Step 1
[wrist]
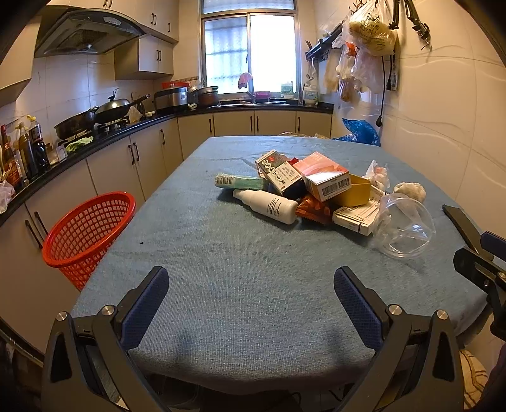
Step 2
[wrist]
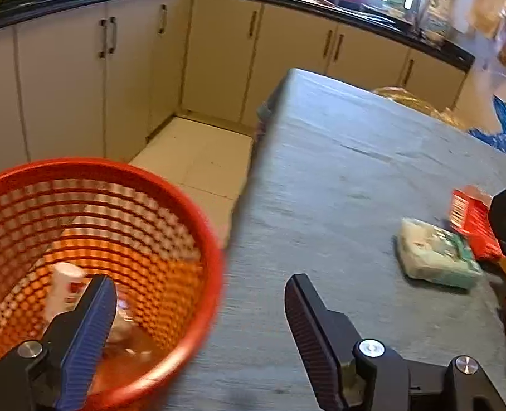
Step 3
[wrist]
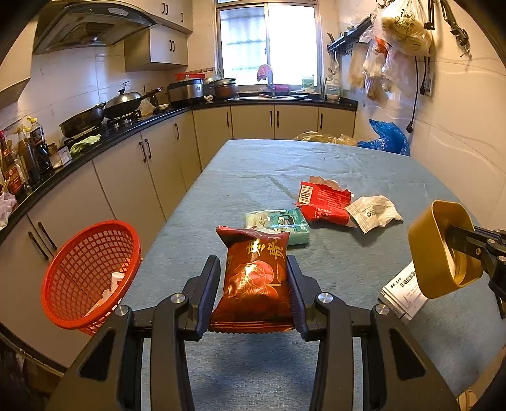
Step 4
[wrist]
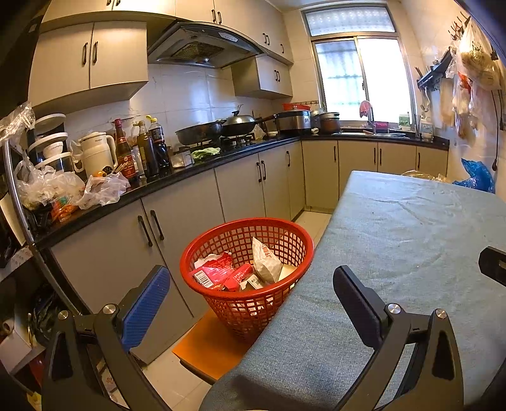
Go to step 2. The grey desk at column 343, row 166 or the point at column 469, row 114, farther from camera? the point at column 469, row 114
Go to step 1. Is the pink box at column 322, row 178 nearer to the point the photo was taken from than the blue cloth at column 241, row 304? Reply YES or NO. NO
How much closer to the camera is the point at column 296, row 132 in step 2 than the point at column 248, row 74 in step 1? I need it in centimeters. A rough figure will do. 129cm
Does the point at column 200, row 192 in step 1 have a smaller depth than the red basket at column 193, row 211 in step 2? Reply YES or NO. NO
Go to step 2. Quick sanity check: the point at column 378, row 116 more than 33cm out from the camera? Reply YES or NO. YES
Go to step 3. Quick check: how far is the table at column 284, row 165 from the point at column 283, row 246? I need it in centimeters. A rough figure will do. around 35cm
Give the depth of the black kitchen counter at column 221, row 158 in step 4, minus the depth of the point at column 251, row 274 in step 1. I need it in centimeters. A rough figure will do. 75cm
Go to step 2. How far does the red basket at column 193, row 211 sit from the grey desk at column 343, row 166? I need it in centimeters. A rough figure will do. around 19cm
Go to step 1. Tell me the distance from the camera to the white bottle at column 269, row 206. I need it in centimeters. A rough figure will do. around 24cm
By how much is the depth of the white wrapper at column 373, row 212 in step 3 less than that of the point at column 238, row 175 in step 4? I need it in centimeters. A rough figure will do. 83cm
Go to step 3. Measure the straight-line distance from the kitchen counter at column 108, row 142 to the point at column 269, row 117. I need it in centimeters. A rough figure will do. around 124cm
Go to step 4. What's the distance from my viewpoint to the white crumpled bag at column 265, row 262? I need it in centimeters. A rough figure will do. around 29cm
